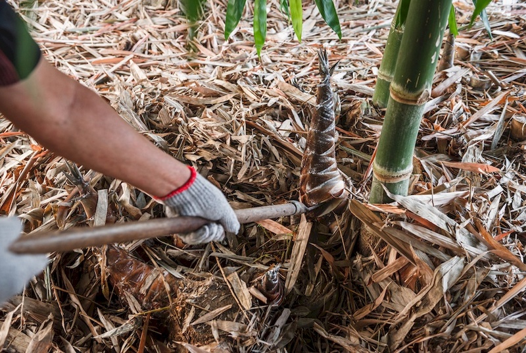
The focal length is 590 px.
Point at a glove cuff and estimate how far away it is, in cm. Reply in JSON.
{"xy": [182, 187], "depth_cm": 102.7}
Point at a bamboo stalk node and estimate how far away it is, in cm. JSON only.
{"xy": [390, 174], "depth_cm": 121.2}
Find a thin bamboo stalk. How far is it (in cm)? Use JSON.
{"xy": [387, 66], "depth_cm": 154.0}
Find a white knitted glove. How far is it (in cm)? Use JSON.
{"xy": [203, 208], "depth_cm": 104.3}
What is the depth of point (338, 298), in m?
1.33
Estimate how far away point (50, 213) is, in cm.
137.1
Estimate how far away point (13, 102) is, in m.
0.87
